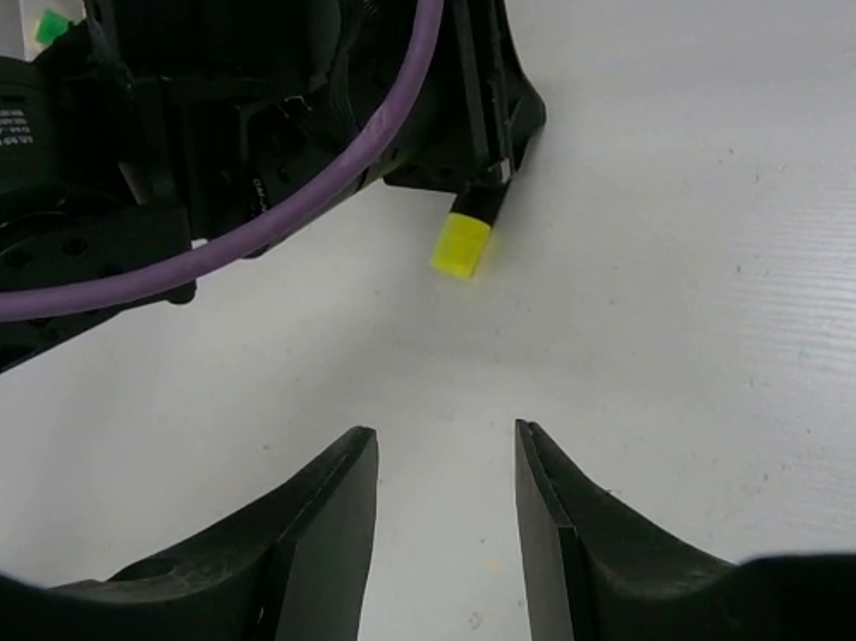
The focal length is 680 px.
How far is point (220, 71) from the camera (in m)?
0.185
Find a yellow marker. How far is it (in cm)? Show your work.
Location: (463, 241)
Edge pixels: (450, 274), (472, 218)
Size in pixels = √((472 − 450)² + (274 − 218)²) = 60 px
True size ≈ 3.2 cm
Distance = focal length × true size / size in pixels = 680 × 3.2 / 60 = 36.3 cm
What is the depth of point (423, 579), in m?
0.356
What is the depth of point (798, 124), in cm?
30.5
